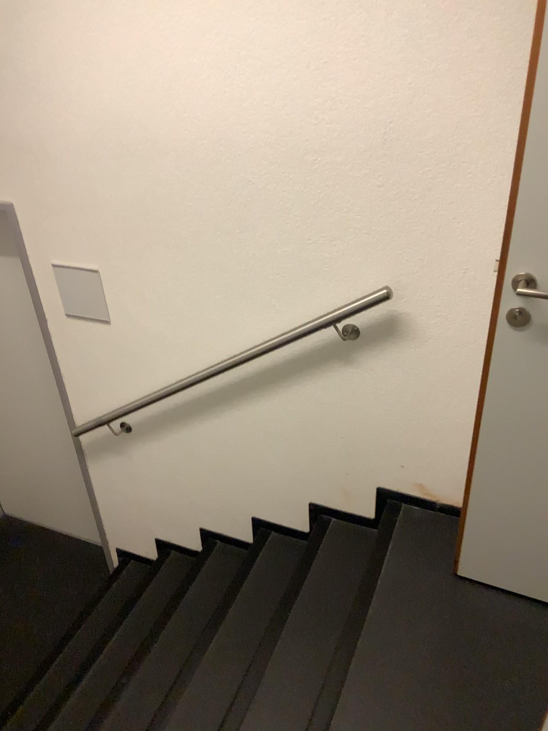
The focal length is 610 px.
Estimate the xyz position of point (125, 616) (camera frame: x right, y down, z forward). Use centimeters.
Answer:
(-65, 114, 266)

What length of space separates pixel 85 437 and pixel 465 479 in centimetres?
169

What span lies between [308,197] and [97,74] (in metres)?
0.75

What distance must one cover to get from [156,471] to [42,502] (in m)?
1.17

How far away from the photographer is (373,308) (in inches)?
72.6

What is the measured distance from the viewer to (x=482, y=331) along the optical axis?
1.71 m

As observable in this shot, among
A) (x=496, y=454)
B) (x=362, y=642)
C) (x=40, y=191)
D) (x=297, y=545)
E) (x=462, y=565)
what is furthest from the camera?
(x=297, y=545)

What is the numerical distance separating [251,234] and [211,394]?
2.30 ft

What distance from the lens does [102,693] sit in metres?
2.27

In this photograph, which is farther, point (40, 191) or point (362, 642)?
point (40, 191)

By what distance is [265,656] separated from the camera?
6.58 feet

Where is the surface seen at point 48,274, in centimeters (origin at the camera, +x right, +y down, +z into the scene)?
(-87, -32, 234)

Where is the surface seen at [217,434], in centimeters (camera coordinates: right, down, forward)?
(-22, 31, 244)

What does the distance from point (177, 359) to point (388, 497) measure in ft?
3.08

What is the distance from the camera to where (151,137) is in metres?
1.87

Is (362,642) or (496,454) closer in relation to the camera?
(496,454)

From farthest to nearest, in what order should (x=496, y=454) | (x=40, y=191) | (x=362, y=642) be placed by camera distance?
1. (x=40, y=191)
2. (x=362, y=642)
3. (x=496, y=454)

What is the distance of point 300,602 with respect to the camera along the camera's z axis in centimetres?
204

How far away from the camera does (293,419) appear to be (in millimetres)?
2229

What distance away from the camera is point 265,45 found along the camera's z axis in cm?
161

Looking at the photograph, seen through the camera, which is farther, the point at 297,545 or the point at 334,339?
the point at 297,545

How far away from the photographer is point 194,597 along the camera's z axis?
2488 millimetres

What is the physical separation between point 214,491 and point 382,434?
2.84 ft
